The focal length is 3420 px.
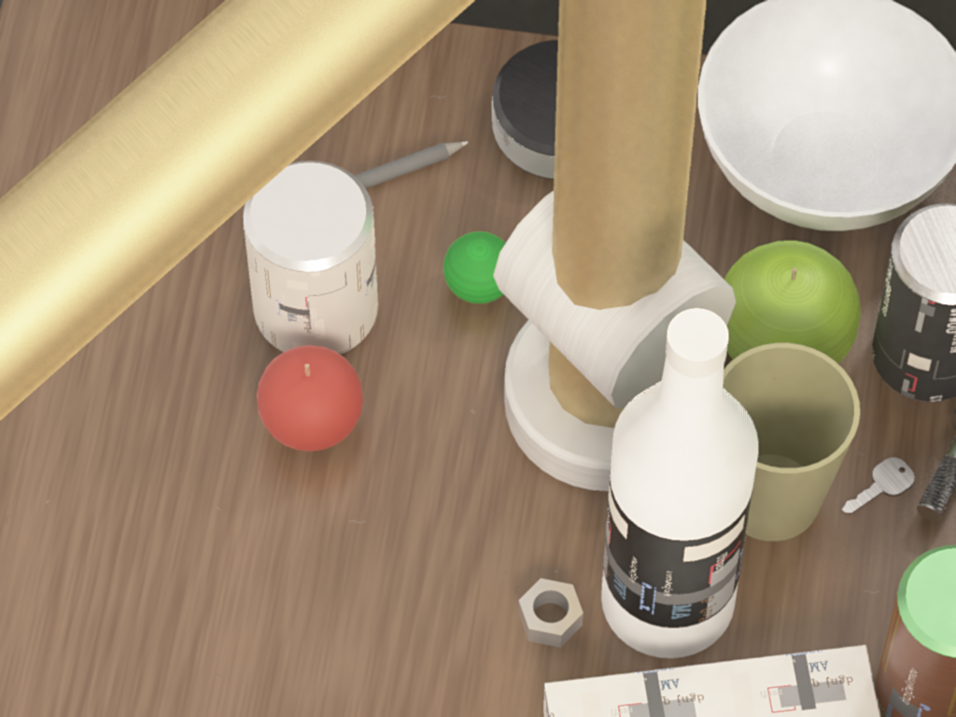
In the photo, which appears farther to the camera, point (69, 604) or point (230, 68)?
point (69, 604)

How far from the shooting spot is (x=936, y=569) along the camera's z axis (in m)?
1.819

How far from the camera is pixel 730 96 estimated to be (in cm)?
208.0

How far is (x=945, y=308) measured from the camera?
1.909 m

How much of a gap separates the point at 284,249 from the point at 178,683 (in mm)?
251

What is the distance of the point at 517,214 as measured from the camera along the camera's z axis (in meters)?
2.071

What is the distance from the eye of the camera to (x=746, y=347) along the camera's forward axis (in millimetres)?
1968

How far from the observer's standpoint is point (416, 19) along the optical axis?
1.449 meters

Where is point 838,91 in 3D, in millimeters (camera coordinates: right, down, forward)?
(222, -164, 2106)

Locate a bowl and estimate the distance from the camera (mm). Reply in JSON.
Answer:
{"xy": [831, 110], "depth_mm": 2103}

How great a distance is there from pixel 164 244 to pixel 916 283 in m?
0.599

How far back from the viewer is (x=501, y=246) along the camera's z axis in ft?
6.617

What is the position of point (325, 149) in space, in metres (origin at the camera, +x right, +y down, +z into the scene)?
(-0.094, -0.128, 2.094)

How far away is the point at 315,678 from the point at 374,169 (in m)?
0.334

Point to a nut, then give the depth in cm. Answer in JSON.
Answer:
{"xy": [555, 596], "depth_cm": 193.5}

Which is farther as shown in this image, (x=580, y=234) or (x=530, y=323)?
(x=530, y=323)

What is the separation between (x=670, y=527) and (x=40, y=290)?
47.3 centimetres

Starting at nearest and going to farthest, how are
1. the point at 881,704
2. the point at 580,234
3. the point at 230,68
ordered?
the point at 230,68, the point at 580,234, the point at 881,704

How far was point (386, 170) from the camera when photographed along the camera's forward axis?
2.075m
